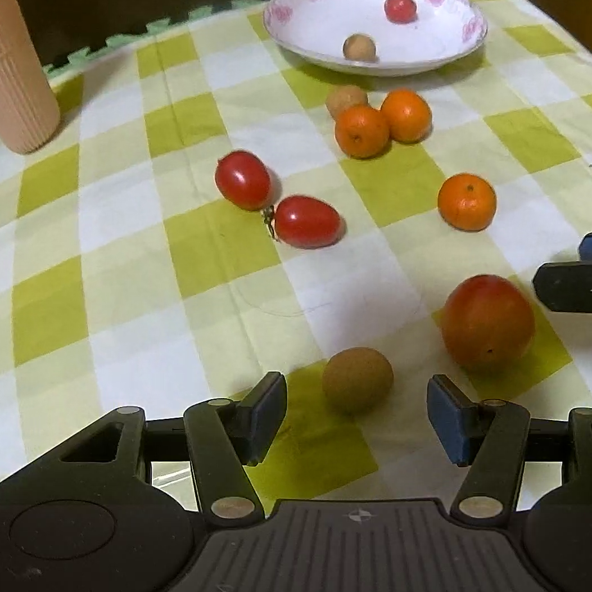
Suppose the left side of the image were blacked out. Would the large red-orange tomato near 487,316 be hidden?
no

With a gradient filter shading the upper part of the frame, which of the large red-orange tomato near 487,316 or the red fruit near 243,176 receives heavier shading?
the red fruit

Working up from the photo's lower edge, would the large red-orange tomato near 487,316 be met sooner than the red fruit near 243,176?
yes

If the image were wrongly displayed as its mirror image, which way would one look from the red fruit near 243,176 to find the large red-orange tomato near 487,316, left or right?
left

